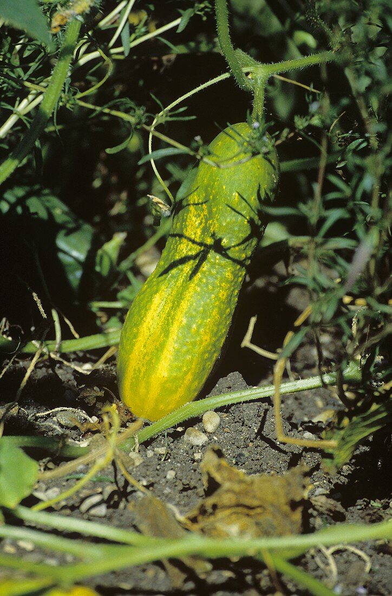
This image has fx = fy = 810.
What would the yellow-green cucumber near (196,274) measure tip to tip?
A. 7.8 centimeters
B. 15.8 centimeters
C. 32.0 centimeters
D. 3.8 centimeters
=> B
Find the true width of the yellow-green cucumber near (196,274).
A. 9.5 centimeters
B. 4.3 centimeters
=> B
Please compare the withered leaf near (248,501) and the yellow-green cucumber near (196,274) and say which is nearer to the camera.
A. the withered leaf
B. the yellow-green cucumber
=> A
